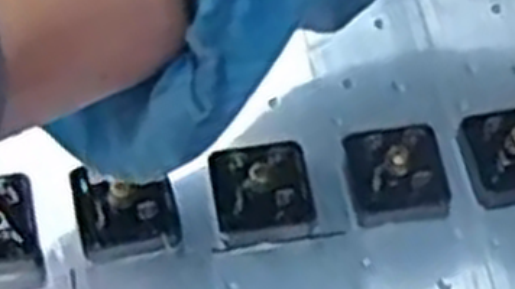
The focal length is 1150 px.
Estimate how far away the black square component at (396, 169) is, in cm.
42.3
